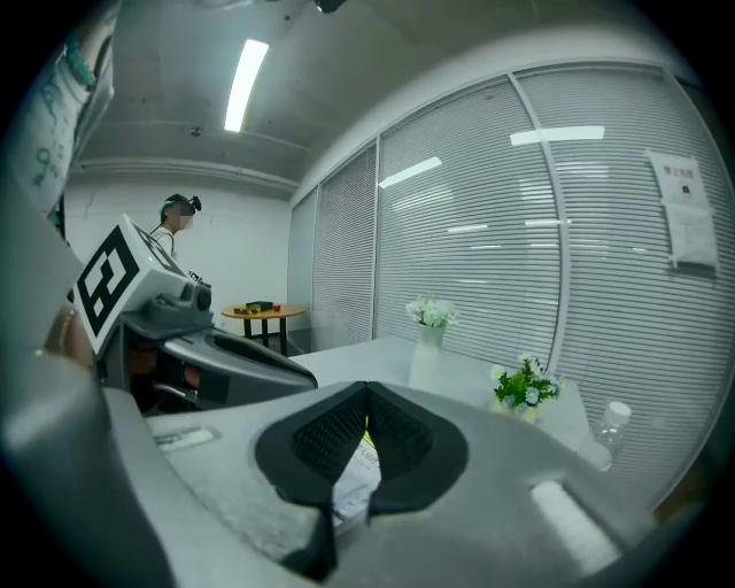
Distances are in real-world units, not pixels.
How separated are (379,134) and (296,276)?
221.6 centimetres

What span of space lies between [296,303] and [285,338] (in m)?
0.754

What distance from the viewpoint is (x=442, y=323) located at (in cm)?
39.1

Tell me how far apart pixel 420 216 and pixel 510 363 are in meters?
0.953

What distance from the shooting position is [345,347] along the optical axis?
0.902 meters

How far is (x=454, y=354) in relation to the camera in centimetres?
84.2

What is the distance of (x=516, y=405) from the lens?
277mm

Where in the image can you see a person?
(175,224)

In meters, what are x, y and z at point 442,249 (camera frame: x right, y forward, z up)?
(0.415, 0.917, 0.249)

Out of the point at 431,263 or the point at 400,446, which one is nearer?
the point at 400,446

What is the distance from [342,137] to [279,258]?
2280 millimetres

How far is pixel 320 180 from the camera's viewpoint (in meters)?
2.018

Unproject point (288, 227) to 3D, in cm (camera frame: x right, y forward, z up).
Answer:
(-156.1, 308.7, 128.8)

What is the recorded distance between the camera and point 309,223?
91.19 inches

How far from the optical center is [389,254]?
3.973ft

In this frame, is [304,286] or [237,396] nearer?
[237,396]

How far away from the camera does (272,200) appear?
2881 millimetres

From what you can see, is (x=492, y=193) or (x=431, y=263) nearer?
(x=492, y=193)
